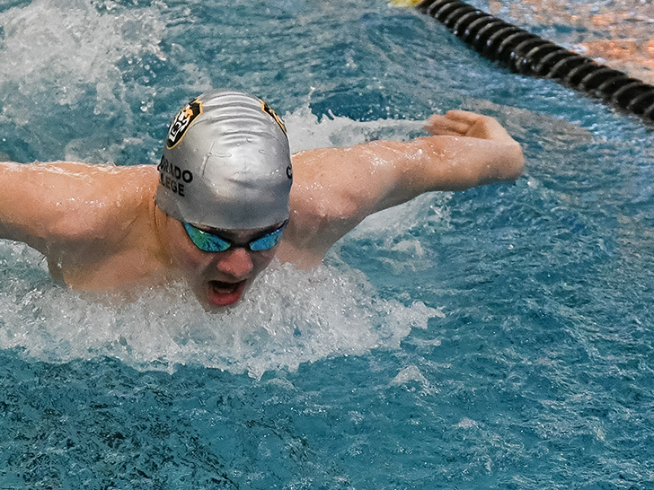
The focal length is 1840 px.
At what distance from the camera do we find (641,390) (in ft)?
17.9

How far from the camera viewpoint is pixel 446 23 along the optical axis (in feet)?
36.4

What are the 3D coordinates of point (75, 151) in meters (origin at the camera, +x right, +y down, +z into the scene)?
(-1.04, -0.39, 7.58)

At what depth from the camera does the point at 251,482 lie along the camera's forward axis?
15.5 feet

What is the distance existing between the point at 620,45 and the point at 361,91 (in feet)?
7.85

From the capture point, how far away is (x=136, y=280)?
5369mm

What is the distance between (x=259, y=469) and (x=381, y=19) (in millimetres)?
6313

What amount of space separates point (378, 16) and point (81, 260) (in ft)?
19.3

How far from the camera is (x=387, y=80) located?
30.3 ft

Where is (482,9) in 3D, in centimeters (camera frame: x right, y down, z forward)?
(99, -150, 1176)

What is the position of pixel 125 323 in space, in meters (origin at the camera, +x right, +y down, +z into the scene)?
(-0.61, 0.24, 5.53)

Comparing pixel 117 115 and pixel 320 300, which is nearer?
pixel 320 300

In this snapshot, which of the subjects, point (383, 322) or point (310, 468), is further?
point (383, 322)

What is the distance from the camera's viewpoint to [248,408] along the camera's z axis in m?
5.21

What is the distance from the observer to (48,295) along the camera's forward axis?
5.62 metres

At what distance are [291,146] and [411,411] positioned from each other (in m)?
2.75

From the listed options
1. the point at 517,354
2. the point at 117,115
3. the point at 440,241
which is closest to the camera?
the point at 517,354

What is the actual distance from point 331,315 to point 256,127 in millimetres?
1412

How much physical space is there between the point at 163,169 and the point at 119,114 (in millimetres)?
3462

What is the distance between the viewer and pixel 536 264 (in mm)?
6578

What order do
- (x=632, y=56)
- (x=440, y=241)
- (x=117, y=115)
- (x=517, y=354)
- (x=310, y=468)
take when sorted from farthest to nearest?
1. (x=632, y=56)
2. (x=117, y=115)
3. (x=440, y=241)
4. (x=517, y=354)
5. (x=310, y=468)

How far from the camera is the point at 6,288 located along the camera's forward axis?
19.3 ft

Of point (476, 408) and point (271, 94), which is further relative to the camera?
point (271, 94)
